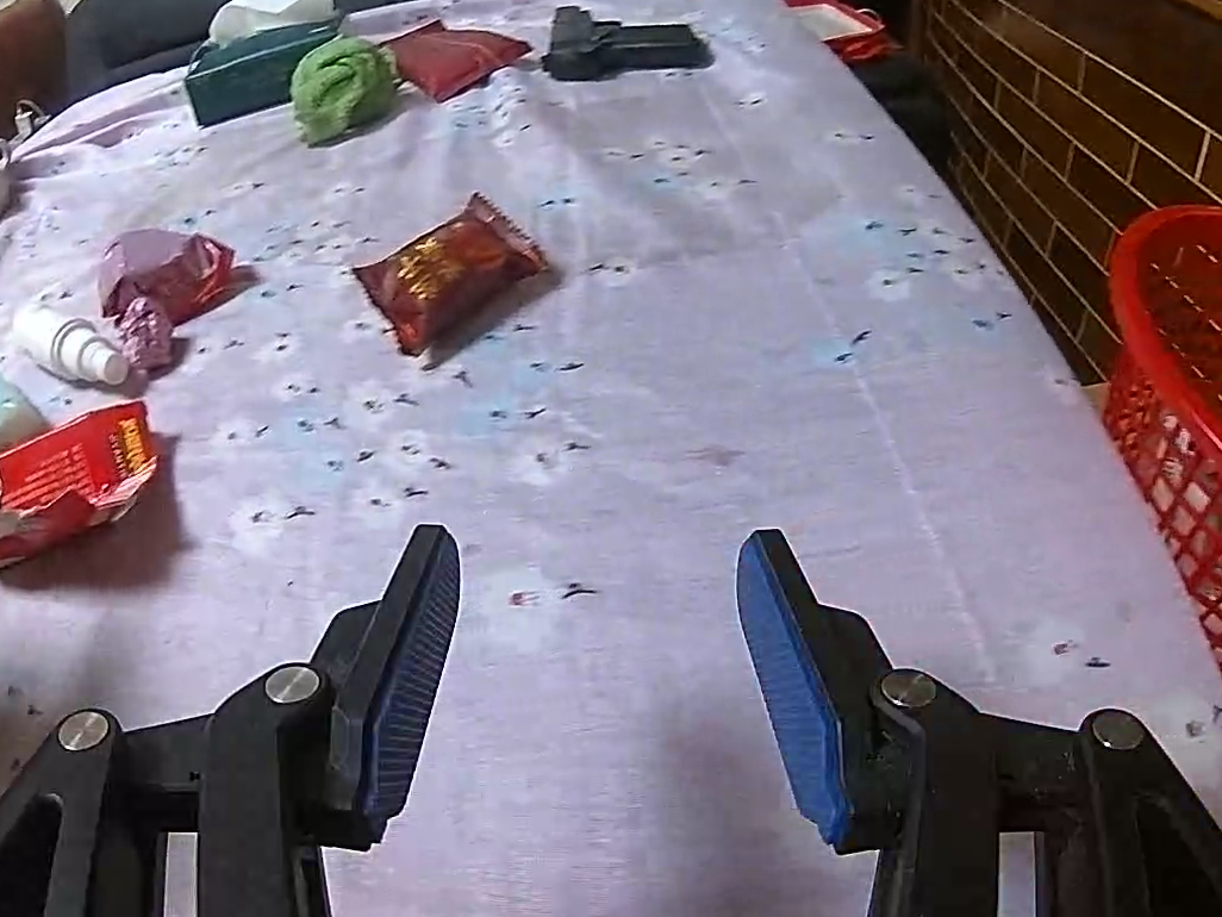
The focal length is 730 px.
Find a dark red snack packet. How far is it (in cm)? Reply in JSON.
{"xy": [449, 273], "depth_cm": 27.0}
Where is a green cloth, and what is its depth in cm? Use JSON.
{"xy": [342, 82], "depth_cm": 44.4}
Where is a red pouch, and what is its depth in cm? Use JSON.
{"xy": [457, 56], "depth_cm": 51.6}
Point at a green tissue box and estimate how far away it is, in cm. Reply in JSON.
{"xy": [253, 70], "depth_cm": 52.3}
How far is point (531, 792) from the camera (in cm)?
14.6
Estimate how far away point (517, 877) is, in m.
0.130
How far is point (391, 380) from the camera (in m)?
0.263
